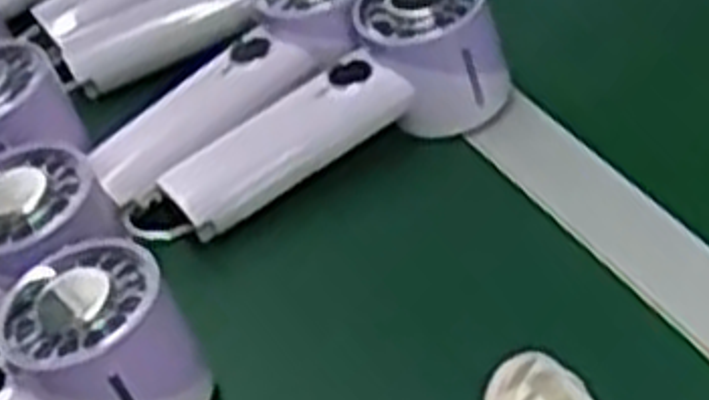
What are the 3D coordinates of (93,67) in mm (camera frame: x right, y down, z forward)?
(-138, -71, 803)

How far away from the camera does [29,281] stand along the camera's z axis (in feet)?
1.88

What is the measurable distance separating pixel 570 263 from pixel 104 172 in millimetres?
218

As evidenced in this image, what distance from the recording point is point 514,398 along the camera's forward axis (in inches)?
20.53

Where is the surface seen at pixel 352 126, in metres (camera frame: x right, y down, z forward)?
(-0.001, -0.035, 0.700)

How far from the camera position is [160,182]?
684 mm

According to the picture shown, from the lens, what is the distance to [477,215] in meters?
0.69

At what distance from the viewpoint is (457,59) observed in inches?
27.38

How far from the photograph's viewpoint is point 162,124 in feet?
2.35

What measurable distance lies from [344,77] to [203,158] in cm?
7.6

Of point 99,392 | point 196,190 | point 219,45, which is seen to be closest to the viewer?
point 99,392

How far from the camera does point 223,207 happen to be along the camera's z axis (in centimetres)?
67.7

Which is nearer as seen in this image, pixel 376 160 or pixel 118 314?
pixel 118 314

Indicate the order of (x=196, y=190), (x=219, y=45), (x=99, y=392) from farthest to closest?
(x=219, y=45), (x=196, y=190), (x=99, y=392)

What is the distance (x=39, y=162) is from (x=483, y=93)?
0.21m

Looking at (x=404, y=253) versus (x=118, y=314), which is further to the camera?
(x=404, y=253)

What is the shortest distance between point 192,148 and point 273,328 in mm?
99

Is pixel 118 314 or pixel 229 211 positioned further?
pixel 229 211

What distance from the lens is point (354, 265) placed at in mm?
686

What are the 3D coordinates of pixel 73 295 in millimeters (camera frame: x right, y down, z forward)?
(-103, 35, 562)

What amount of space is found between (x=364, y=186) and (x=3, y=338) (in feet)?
0.66

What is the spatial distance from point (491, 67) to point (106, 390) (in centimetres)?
25.9

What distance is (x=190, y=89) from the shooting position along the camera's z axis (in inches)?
28.85
